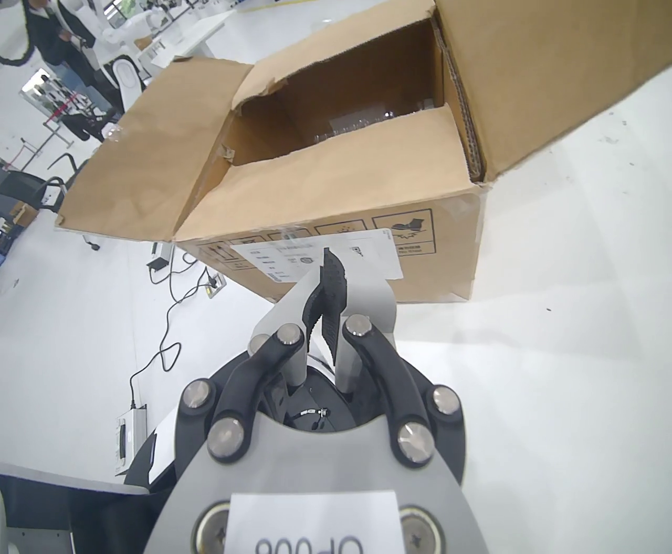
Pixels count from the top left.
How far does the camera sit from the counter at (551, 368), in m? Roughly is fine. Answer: 0.19 metres
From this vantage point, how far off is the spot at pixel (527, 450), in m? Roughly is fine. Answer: 0.17 metres
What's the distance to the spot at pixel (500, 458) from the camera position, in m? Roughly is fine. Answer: 0.18 metres
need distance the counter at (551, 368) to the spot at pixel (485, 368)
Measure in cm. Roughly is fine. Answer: 5 centimetres
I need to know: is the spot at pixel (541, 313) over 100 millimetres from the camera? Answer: Yep
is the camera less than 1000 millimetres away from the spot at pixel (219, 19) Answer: Nope
